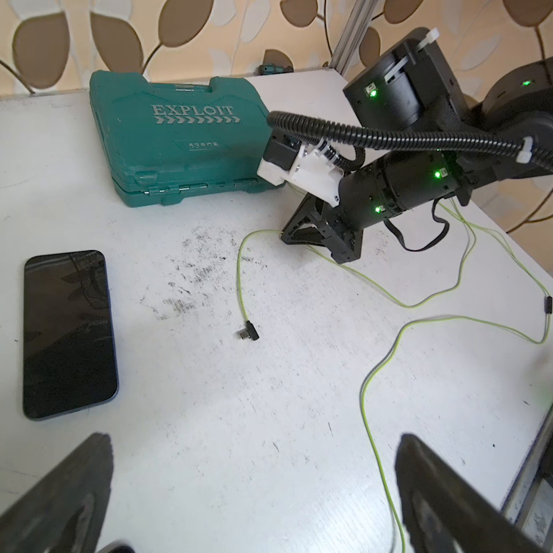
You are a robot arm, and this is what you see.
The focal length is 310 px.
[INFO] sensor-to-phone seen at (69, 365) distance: 26.8 centimeters
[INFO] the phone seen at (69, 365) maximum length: 14.5 centimeters
